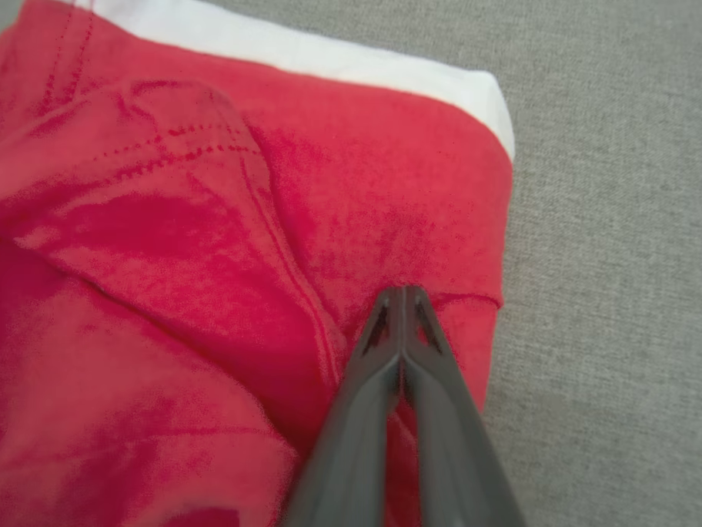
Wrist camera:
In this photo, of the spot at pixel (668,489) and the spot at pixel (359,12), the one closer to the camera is the spot at pixel (668,489).
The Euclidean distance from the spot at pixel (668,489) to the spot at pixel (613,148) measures 0.115 m.
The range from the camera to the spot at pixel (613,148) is 0.130 m.
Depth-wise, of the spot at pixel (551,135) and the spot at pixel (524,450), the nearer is the spot at pixel (524,450).
